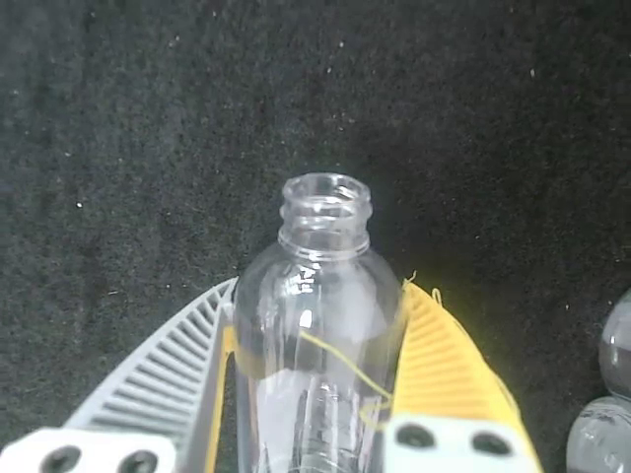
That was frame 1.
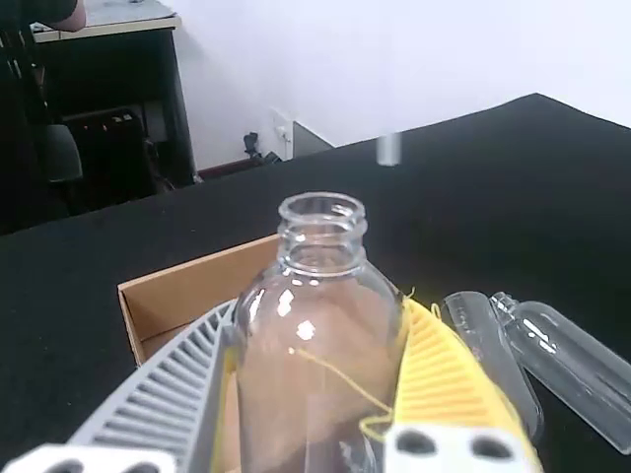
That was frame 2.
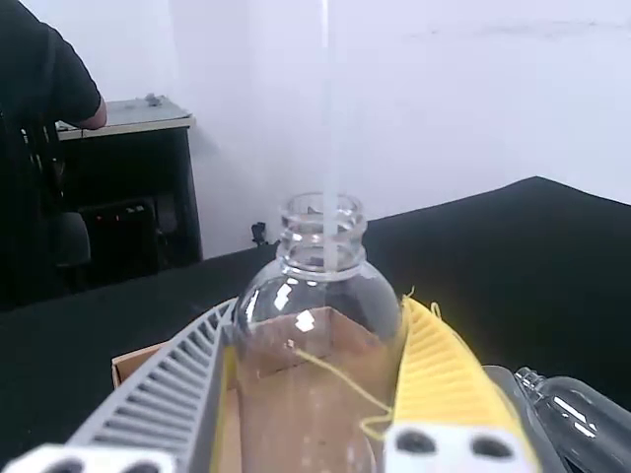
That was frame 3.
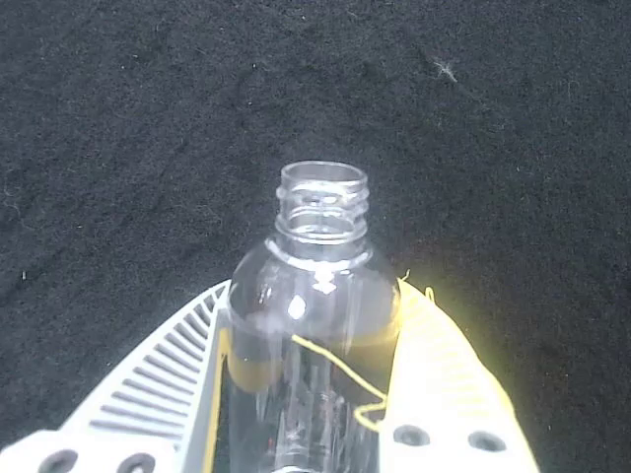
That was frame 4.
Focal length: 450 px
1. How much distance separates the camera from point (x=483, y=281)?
It's 193 millimeters away.
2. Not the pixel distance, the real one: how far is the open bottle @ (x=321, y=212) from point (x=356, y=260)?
Close to 14 millimeters.
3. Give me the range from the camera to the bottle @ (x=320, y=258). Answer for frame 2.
Approximately 102 millimeters.
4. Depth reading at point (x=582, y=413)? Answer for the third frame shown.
I'd estimate 235 millimeters.
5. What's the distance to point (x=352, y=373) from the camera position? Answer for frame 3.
Looks like 103 millimeters.
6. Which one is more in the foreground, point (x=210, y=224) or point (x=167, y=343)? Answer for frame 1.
Point (x=167, y=343) is nearer.
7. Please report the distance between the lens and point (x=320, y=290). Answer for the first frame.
Somewhere near 103 millimeters.
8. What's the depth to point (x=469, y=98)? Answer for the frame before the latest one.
Estimated at 853 millimeters.
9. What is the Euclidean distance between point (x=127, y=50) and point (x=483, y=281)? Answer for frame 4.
Straight line: 186 millimeters.
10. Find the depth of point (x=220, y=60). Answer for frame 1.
I'd say 117 millimeters.
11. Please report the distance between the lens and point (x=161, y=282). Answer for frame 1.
About 137 millimeters.
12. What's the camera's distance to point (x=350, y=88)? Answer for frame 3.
Close to 1160 millimeters.
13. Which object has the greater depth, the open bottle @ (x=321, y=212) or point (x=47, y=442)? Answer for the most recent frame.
I think the open bottle @ (x=321, y=212).
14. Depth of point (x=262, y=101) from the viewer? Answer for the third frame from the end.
Looks like 1706 millimeters.
